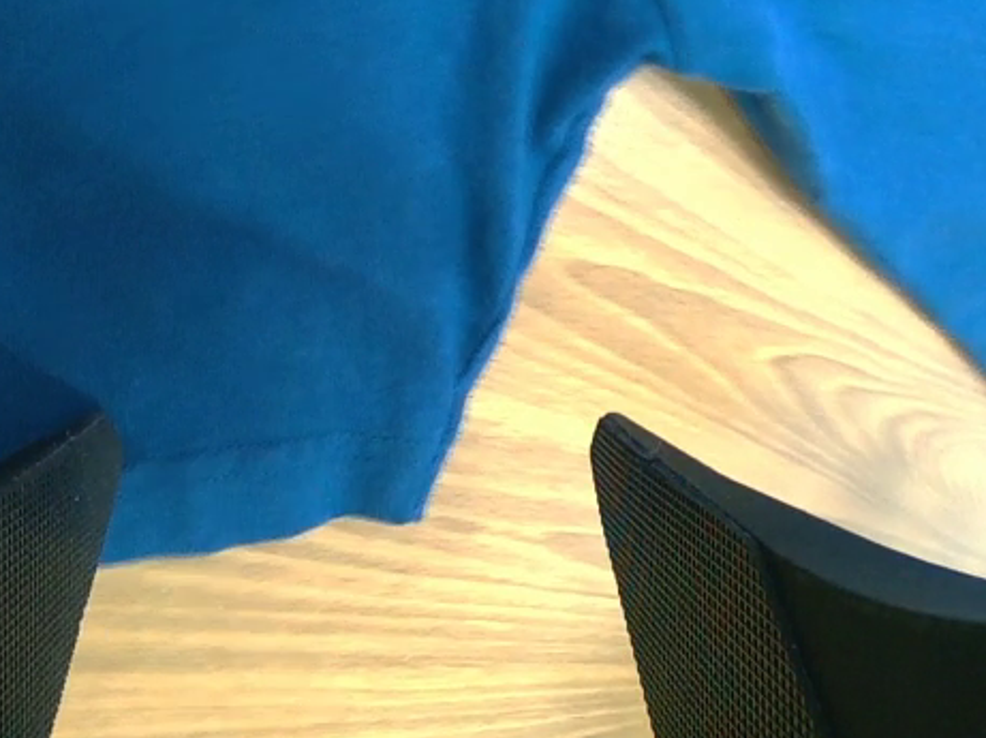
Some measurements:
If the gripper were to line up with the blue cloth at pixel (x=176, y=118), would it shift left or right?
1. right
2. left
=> 2
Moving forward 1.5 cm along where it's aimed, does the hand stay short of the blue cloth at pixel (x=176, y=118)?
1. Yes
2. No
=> 1
